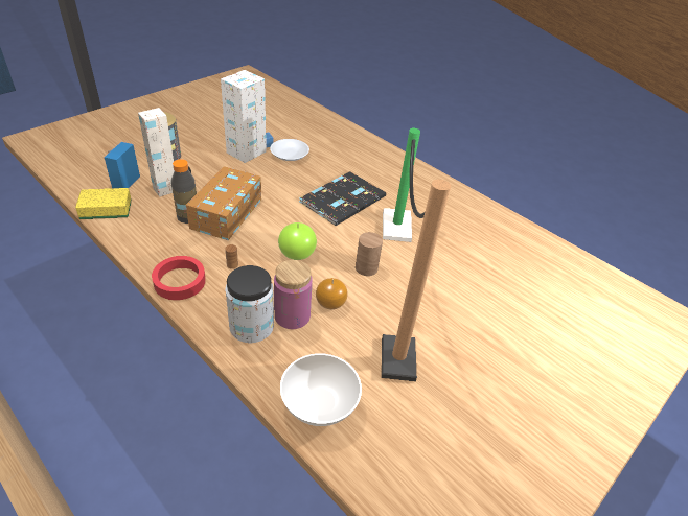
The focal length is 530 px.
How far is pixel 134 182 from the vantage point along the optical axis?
1.25 meters

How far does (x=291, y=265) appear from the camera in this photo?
2.993 ft

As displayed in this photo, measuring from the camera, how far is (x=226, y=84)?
1.24 m

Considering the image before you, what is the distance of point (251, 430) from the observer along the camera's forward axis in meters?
1.50

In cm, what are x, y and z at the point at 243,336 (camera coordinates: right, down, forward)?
(-17.5, 13.7, 91.6)

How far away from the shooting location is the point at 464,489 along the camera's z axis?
2.532ft

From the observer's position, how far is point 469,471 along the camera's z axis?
79.2 cm

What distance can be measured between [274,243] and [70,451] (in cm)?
85.1

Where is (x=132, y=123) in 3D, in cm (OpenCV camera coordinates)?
(-58.3, -37.0, 144.9)

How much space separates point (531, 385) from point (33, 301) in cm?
162.3

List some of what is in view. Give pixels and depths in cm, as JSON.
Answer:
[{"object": "bowl", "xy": [320, 389], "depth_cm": 87.1}, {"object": "jar", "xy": [250, 303], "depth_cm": 86.1}, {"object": "box", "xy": [244, 115], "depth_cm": 126.3}, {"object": "sponge", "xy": [104, 204], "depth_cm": 112.9}]

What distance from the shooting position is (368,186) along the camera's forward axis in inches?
51.15

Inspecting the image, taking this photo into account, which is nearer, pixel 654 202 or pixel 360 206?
pixel 360 206

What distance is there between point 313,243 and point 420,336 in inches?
11.12

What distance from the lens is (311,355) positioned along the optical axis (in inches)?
34.15

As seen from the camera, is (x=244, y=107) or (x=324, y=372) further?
(x=244, y=107)

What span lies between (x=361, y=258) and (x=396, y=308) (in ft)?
0.40

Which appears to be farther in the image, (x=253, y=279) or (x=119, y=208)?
(x=119, y=208)
